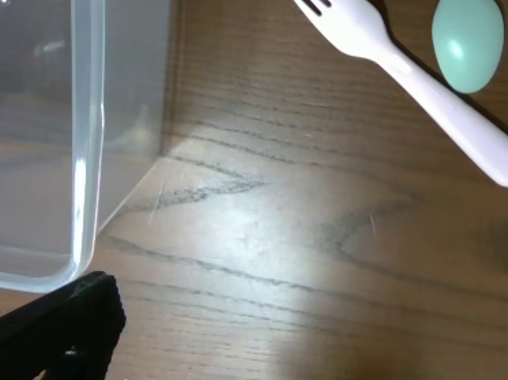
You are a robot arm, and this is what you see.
Q1. Would moving the gripper 7cm in its pointing direction leave it still before the white fork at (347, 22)?
A1. Yes.

Q2. Is the white fork sitting left or right of the fingertips?
A2. Right.

Q3. Would the gripper still be short of the green spoon after advancing 30cm in the direction it points?
A3. No.

Q4. Relative to the TCP, is the green spoon off to the right?
A4. Yes.

Q5. For alignment with the green spoon, how much vertical motion in the tool frame does the gripper need?
A5. Up 4.0cm.

Q6. Do the fingers need to come up or go down in the wrist cam's view to aim at the white fork?
A6. Up.

